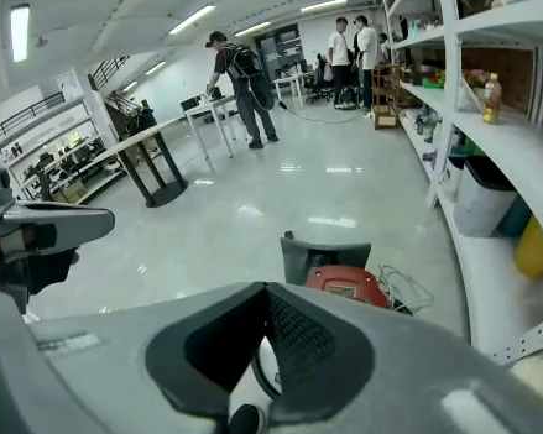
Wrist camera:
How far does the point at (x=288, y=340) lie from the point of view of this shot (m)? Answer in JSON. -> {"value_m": 0.09}
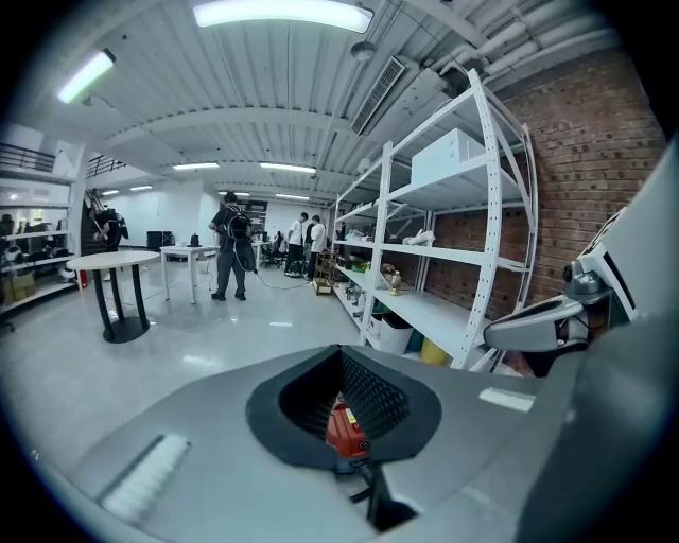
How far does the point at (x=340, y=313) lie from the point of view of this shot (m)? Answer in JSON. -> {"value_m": 2.22}
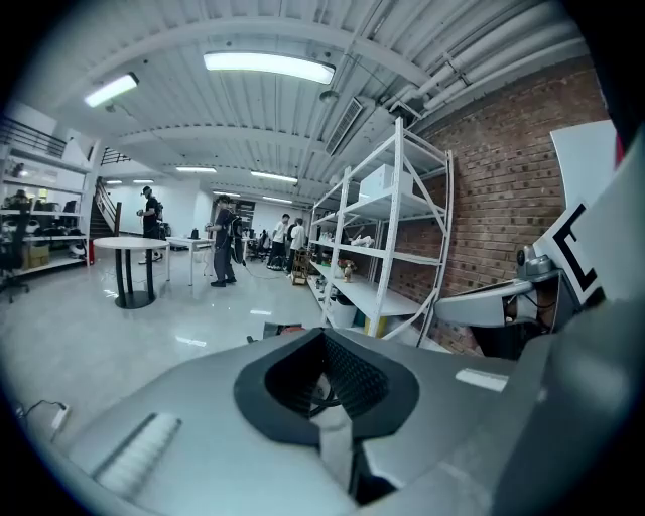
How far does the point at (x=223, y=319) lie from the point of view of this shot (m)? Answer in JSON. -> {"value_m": 1.47}
